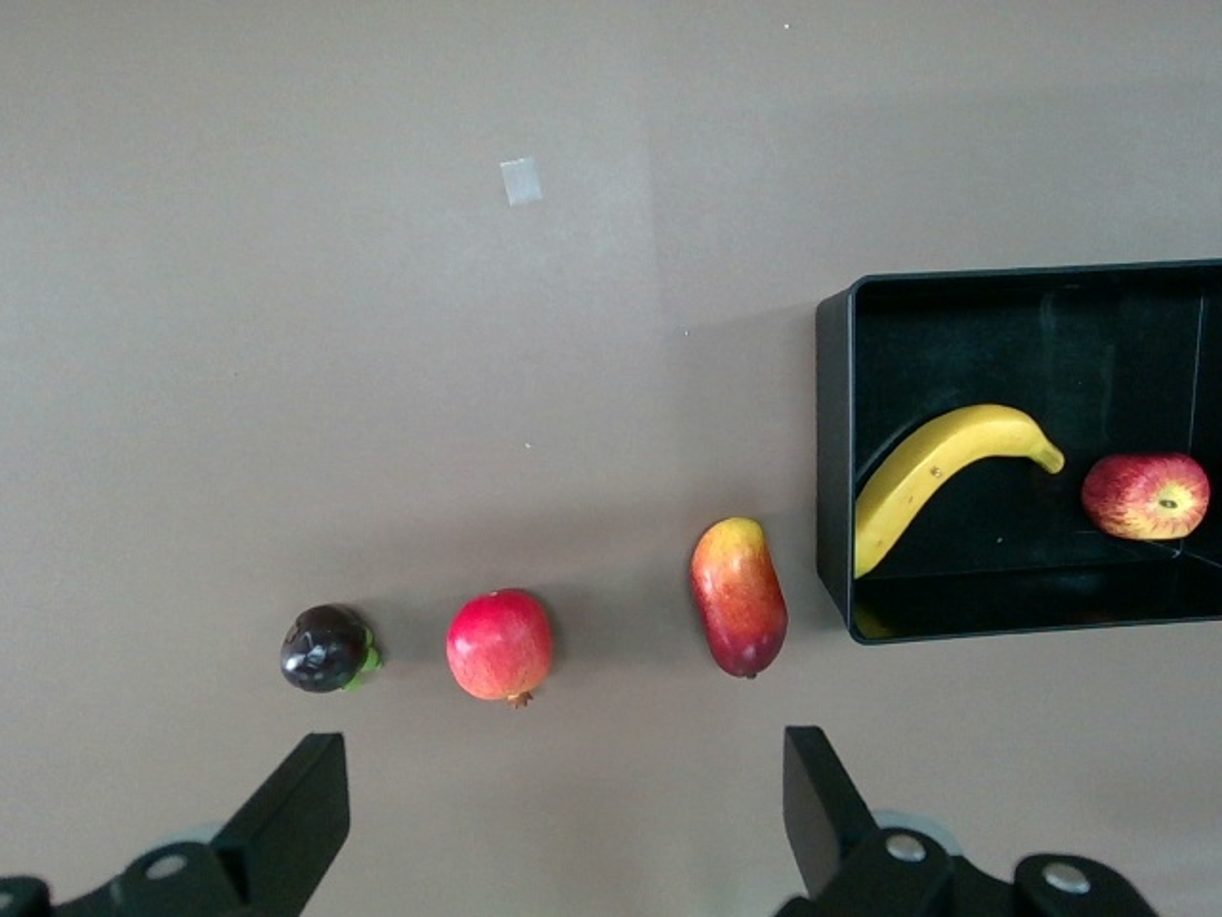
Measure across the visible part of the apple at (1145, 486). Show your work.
Actual span ≈ 6.2 cm
Endpoints: (1145, 453), (1145, 539)
Span in the image = 539 - 453 = 86 px
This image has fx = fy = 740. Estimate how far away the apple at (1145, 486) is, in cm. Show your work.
Distance = focal length × actual span / span in the image = 740 × 6.2 / 86 = 53.3 cm
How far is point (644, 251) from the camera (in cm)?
53.5
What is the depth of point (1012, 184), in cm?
53.9
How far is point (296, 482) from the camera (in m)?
0.554
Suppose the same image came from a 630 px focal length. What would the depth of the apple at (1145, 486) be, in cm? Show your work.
Distance = focal length × actual span / span in the image = 630 × 6.2 / 86 = 45.4 cm
